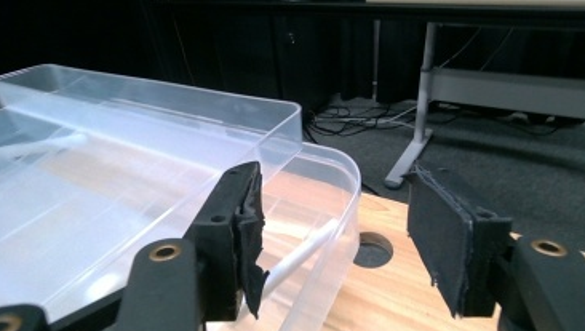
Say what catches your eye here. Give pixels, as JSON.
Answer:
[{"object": "box", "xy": [130, 187]}]

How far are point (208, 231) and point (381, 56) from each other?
2.064m

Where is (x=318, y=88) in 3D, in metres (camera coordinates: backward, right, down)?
(-1.976, 0.152, -0.438)

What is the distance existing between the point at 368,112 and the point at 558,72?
0.922 meters

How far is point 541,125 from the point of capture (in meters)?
1.698

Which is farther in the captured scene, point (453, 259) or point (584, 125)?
point (584, 125)

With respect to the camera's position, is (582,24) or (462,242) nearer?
(462,242)

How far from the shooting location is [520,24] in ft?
2.726

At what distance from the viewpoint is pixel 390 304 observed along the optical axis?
0.993 ft

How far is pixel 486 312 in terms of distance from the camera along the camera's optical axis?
74mm

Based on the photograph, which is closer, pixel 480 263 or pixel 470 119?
pixel 480 263

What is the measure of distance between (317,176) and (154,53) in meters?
1.352

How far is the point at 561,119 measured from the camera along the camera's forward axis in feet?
5.379

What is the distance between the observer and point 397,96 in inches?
81.16

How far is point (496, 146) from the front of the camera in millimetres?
1599

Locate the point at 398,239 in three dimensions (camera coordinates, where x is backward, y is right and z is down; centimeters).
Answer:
(-36.4, 11.3, 7.8)

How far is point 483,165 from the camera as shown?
4.927ft

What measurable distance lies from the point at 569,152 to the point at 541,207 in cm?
44.5
